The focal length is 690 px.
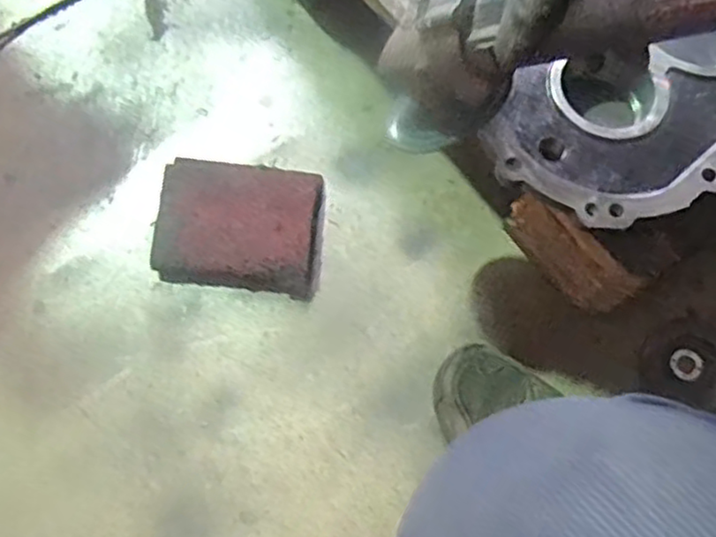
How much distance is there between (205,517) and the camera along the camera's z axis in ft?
1.98

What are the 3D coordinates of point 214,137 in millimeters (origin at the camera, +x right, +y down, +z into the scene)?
(-147, -134, 704)

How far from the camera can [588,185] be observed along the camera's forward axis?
0.49 m

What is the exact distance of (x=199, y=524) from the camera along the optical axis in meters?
0.60

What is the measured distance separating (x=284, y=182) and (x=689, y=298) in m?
0.40

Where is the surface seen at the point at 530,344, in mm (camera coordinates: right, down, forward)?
(160, 71, 643)

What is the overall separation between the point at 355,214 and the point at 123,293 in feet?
0.77

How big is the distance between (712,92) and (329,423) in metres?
0.41

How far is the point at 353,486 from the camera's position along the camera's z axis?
2.023ft

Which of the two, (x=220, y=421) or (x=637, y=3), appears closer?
(x=637, y=3)

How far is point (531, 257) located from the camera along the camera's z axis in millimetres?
658

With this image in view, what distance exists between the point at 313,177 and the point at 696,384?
0.41 meters

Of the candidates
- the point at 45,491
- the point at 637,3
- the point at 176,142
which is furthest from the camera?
the point at 176,142

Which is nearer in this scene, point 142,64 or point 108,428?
point 108,428

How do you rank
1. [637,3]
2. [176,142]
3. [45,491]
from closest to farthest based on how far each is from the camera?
[637,3] < [45,491] < [176,142]

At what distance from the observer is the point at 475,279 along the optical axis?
662mm

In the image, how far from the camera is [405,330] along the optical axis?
25.59 inches

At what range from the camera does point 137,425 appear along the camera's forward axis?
0.62 metres

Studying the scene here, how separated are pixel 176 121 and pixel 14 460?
356mm

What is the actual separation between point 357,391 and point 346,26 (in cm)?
37.8

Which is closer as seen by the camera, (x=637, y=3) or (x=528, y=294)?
(x=637, y=3)

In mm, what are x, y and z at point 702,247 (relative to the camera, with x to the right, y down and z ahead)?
(331, -20, 666)

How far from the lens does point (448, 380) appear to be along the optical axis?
0.59 meters
